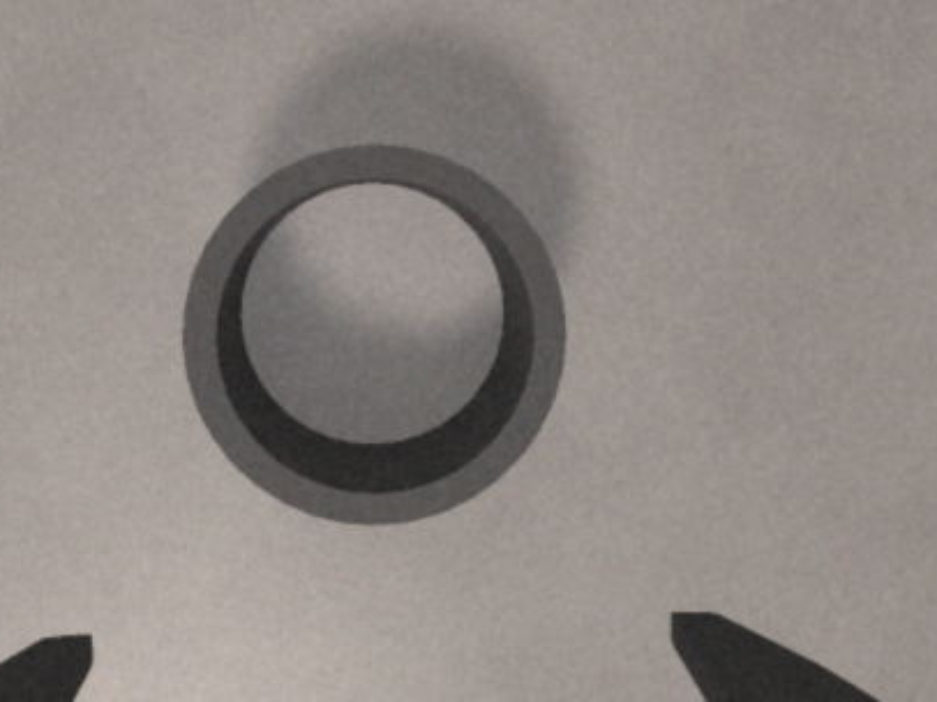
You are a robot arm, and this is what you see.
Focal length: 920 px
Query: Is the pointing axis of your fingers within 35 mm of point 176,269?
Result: No.
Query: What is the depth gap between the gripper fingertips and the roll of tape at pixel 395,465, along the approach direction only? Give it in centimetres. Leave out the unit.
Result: 13.9
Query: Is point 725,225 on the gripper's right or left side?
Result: right
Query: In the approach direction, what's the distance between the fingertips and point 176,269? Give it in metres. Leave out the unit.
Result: 0.166
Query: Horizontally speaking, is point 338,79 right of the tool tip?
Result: No.
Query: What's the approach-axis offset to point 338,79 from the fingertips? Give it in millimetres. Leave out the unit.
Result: 170
